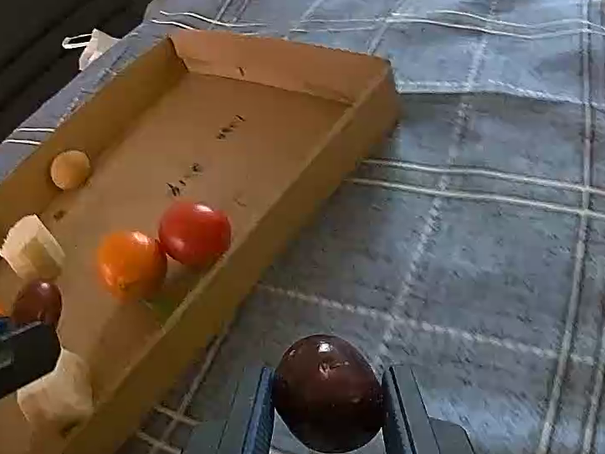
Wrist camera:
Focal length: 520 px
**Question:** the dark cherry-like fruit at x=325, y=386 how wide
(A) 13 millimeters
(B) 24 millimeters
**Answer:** (B)

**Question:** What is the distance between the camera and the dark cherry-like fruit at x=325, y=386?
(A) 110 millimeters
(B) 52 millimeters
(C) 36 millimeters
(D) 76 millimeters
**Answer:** (A)

